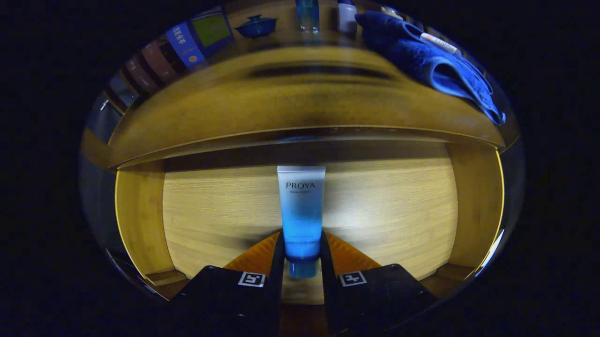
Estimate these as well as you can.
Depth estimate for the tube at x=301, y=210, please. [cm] About 10.9 cm
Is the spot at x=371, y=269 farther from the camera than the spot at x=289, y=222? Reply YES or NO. NO
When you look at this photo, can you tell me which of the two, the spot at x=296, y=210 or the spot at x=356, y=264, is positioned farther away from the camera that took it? The spot at x=296, y=210
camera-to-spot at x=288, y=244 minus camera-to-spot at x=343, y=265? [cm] About 3.6 cm
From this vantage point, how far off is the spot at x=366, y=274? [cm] About 6.1 cm
